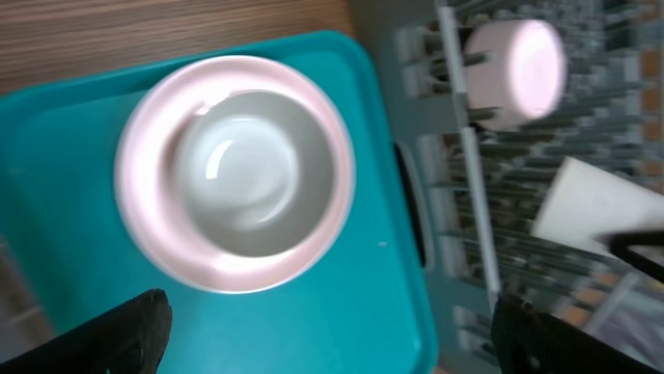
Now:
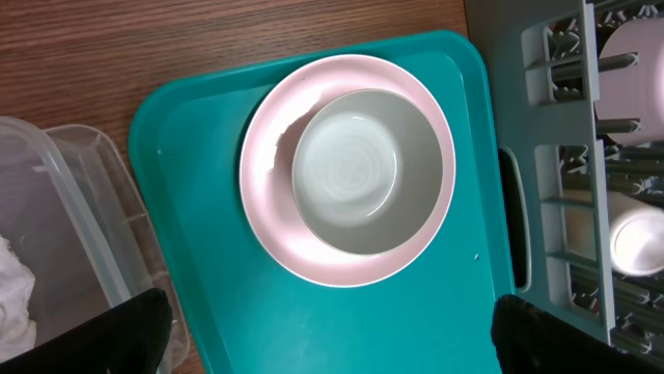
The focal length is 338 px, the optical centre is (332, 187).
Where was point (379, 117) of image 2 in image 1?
[270, 118]
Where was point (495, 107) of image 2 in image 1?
[384, 102]
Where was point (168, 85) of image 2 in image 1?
[15, 94]
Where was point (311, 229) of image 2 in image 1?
[205, 237]
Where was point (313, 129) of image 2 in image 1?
[200, 134]
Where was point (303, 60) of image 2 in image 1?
[182, 63]
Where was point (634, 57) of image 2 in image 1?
[488, 54]
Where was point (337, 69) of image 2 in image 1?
[220, 71]
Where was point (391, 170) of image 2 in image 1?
[288, 168]
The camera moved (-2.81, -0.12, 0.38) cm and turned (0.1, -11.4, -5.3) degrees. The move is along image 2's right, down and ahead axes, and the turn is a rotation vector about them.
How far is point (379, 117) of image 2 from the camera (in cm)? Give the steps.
Match in image 1: (270, 118)
Lens distortion: small
Corrected for the turn = (270, 118) rotated by (-0.1, 11.4, 5.3) degrees = (344, 117)
Parallax in x = 344 - 379 = -35 px
Pixels from centre = 344 - 332 = 12 px
Depth = (focal length * move right - pixels from centre * move ahead) / parallax = (338 * (-2.81) - 12 * 0.38) / (-35) = (-949.78 - 4.56) / (-35) = -954.34 / (-35) = 27.3 cm
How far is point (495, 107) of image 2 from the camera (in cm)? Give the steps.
Match in image 1: (384, 102)
Lens distortion: small
Corrected for the turn = (384, 102) rotated by (-0.1, 11.4, 5.3) degrees = (464, 107)
Parallax in x = 464 - 495 = -31 px
Pixels from centre = 464 - 332 = 132 px
Depth = (focal length * move right - pixels from centre * move ahead) / parallax = (338 * (-2.81) - 132 * 0.38) / (-31) = (-949.78 - 50.16) / (-31) = -999.94 / (-31) = 32.3 cm
